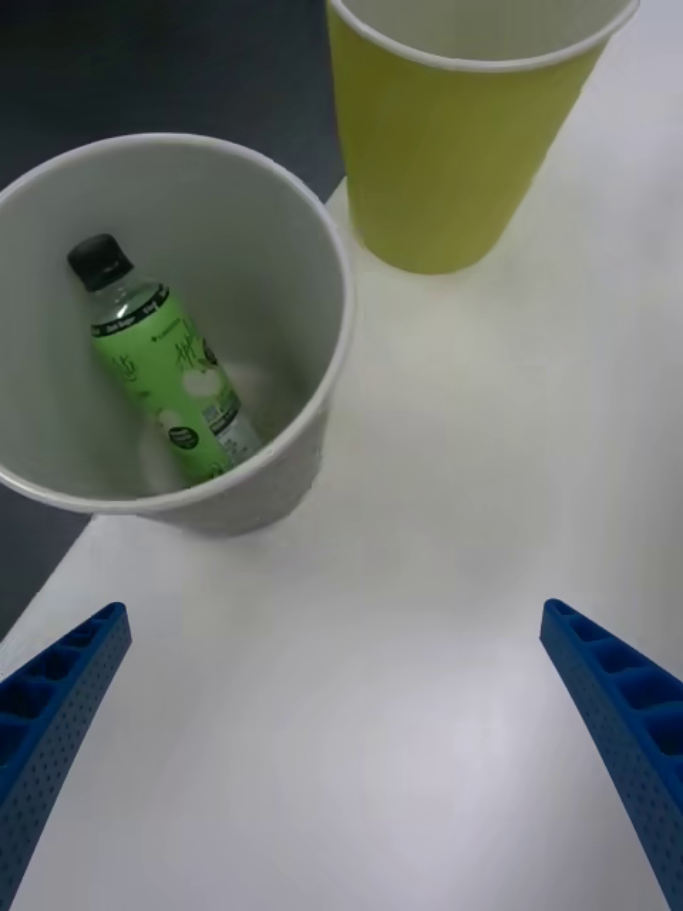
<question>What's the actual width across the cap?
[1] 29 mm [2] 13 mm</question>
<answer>[1] 29 mm</answer>
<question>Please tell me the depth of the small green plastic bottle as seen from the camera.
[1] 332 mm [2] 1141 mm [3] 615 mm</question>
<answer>[1] 332 mm</answer>
